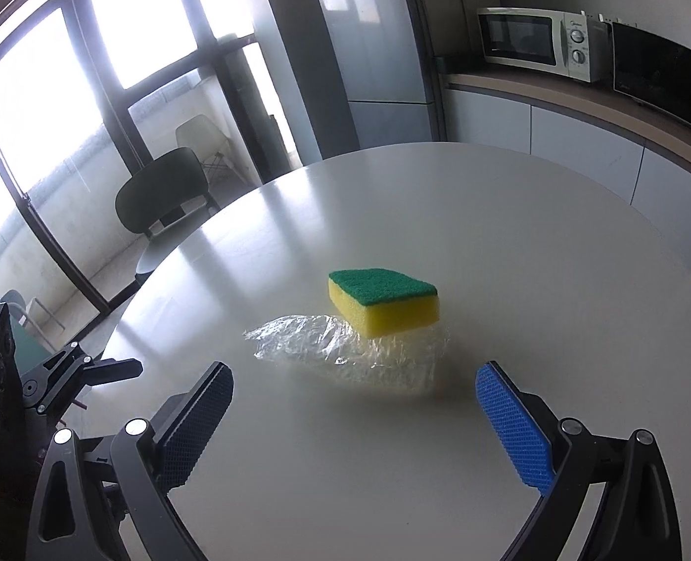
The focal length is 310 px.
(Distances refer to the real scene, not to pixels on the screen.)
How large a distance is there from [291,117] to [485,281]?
70.11 inches

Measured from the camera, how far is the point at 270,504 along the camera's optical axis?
17.8 cm

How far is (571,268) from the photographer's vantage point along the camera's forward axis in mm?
244

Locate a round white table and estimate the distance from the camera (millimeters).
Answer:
(530, 275), 255 millimeters

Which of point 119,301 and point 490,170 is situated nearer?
point 490,170

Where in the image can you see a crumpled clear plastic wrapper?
(347,352)

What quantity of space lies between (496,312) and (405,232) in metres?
0.148

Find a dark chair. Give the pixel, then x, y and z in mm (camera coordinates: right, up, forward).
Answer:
[169, 201], at (-846, 378, 1254)

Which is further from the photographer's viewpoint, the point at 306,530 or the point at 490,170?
the point at 490,170

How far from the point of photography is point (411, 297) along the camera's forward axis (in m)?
0.198

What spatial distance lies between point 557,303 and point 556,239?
93 mm

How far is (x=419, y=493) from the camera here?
0.533 ft

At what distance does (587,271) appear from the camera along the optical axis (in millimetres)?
235

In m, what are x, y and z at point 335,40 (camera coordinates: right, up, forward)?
(-0.058, 1.106, 1.082)

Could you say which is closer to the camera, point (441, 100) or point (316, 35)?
point (441, 100)

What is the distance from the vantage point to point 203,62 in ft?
4.387

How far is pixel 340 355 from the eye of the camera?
0.230 m

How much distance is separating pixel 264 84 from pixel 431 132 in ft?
3.977

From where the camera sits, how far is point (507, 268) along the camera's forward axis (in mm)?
269

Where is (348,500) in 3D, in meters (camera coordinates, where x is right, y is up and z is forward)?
(0.001, -0.152, 0.171)
